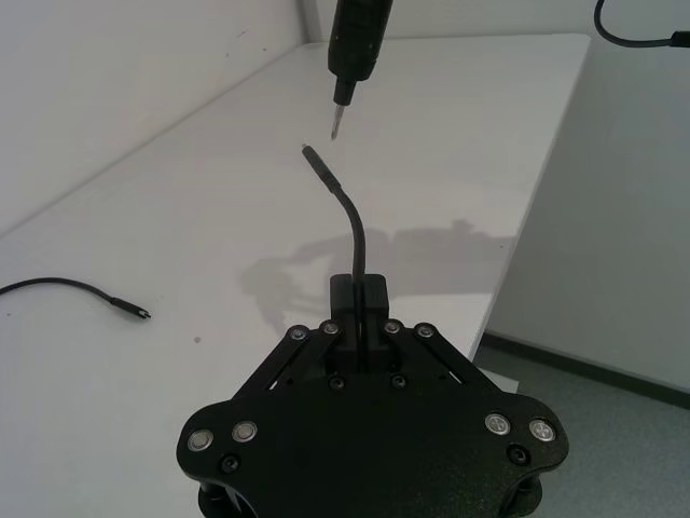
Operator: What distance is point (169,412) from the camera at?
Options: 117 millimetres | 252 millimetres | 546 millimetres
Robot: 252 millimetres
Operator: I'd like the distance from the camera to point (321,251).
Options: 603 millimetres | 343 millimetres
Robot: 343 millimetres
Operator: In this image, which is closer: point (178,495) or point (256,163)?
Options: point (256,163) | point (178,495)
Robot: point (178,495)
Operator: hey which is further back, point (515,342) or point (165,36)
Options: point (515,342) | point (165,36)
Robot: point (515,342)
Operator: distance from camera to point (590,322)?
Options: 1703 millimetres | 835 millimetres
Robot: 835 millimetres
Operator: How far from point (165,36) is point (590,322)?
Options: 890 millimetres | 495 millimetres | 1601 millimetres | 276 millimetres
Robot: 890 millimetres
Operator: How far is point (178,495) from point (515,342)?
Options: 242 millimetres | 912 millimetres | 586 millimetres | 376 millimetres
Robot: 912 millimetres
